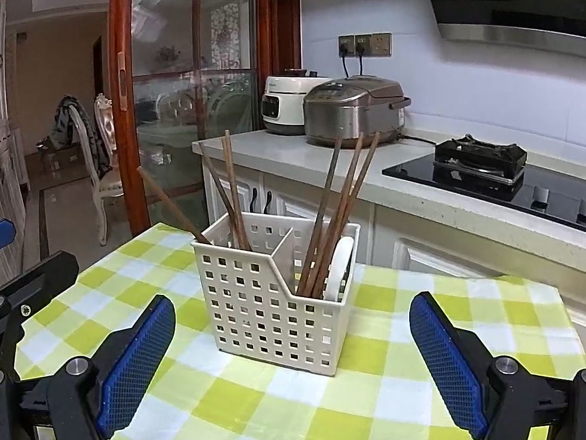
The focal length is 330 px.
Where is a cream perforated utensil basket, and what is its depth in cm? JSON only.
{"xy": [257, 318], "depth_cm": 31.3}
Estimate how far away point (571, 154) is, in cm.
73.0
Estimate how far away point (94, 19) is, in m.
3.877
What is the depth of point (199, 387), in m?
0.305
